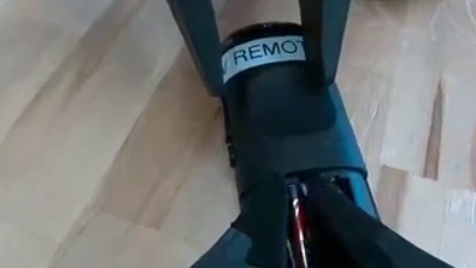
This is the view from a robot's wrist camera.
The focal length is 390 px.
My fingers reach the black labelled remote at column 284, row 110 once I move 0.2 inches to the left, 0.8 inches up and 0.7 inches forward.
